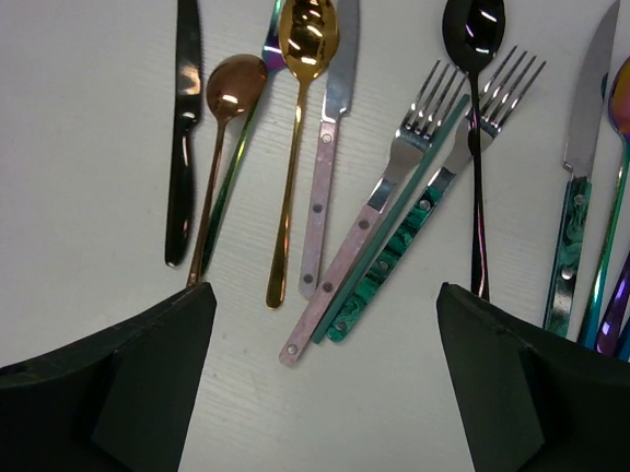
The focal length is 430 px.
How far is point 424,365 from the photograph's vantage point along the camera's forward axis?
26.8cm

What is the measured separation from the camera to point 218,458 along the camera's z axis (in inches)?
11.16

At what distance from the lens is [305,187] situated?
0.940 ft

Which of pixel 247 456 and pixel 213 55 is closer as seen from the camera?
pixel 247 456

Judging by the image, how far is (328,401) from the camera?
276 millimetres

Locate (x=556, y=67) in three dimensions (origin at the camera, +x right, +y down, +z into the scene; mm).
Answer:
(154, -108, 268)

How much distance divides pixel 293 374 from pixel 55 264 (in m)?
0.188

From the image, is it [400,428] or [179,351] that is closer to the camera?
[179,351]

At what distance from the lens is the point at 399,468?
0.267m

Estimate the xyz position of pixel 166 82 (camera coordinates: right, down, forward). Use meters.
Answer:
(-0.105, -0.109, 0.306)

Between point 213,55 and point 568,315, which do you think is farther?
point 213,55

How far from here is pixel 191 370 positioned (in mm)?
129

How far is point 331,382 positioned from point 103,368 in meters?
0.213

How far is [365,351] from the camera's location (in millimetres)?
274

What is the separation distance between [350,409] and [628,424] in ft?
0.776

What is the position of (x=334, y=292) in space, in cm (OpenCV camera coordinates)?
(1.2, 3.6, 27.3)

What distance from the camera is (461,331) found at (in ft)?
0.400

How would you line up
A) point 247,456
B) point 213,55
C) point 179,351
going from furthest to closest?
point 213,55, point 247,456, point 179,351

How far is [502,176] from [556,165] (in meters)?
0.033

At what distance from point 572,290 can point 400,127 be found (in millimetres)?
145

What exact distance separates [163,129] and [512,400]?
0.284 metres

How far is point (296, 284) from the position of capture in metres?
0.284

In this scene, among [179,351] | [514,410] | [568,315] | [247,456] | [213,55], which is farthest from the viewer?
[213,55]
